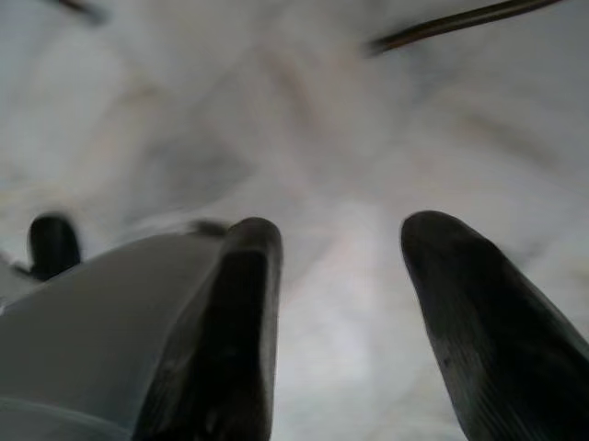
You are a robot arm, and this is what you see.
Query: distance the spot at 354,173 and the spot at 334,355
(Unit: millimetres) A rough figure will do. Return JSON.
Result: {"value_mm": 300}
Query: Guess how far the spot at 34,194 is from the lens. (Unit: millimetres) A rough figure will do. Return JSON.
Result: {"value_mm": 601}
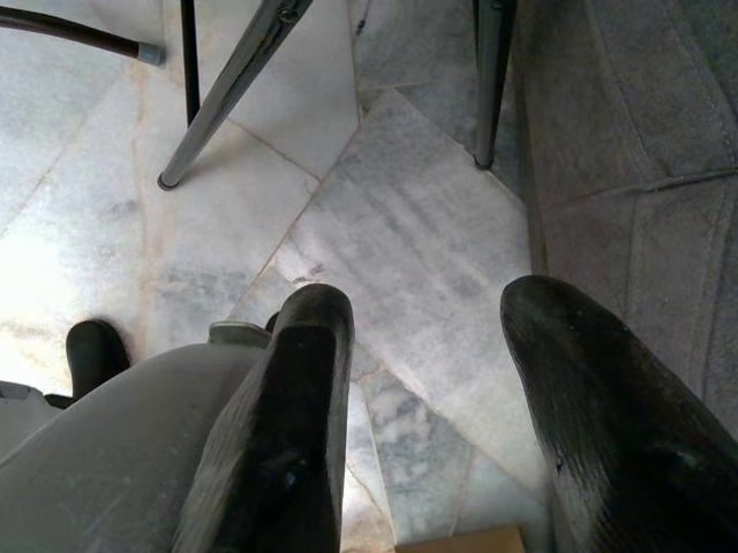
Query: distance the spot at 733,222 and the spot at 213,202
(Unit: millimetres) A rough figure will do. Return JSON.
Result: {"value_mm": 572}
Query: Guess how far the spot at 208,29 is from the lens. (Unit: millimetres) A rough figure will do. Return JSON.
Result: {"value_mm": 581}
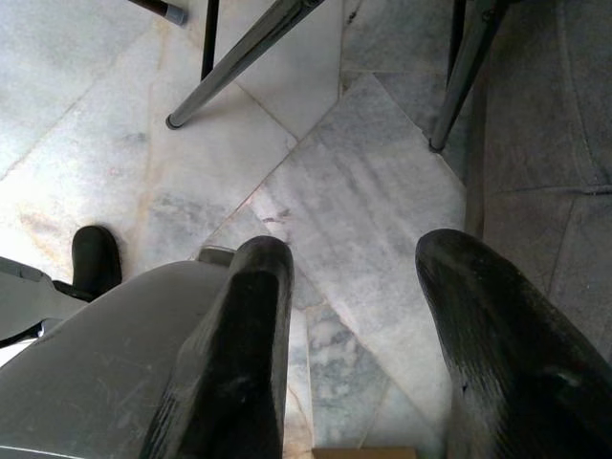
Query: distance the spot at 521,143 and the spot at 363,102
(Unit: millimetres) A rough figure will do. Return JSON.
Result: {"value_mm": 339}
Query: Guess how far the spot at 363,102 is from the lens. (Unit: millimetres) A rough figure will do. Return JSON.
Result: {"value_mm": 650}
